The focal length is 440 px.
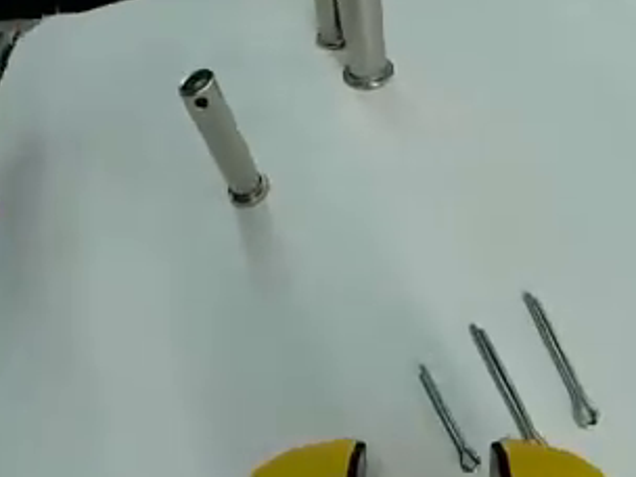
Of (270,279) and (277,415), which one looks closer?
(277,415)

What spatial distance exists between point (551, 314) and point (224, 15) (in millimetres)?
287

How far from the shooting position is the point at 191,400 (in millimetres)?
150

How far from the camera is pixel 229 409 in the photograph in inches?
5.76

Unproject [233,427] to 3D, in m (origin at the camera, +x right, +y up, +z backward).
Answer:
(-0.031, -0.064, -0.142)

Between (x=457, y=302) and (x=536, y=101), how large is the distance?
0.379ft

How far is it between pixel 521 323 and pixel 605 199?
6.9 cm

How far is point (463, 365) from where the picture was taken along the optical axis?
137 millimetres

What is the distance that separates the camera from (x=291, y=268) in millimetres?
169

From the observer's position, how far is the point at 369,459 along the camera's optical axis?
0.128 metres

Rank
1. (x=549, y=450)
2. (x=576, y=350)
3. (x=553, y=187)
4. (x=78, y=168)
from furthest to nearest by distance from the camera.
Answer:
(x=78, y=168) → (x=553, y=187) → (x=576, y=350) → (x=549, y=450)

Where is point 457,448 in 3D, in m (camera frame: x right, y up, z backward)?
(0.041, -0.066, -0.123)

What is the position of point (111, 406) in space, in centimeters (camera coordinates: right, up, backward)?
(-8.5, -6.5, -15.5)

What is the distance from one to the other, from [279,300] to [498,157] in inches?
4.30

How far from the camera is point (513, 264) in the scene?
0.151 metres

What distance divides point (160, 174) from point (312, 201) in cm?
8.5

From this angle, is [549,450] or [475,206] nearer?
[549,450]

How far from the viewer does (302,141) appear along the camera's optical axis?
0.204 metres

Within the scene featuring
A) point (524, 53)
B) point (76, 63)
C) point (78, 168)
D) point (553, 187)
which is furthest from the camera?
point (76, 63)

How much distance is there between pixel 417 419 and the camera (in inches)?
5.16

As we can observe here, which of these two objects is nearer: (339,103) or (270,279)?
(270,279)

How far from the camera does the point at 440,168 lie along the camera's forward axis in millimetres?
180

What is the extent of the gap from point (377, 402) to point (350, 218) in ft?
0.239
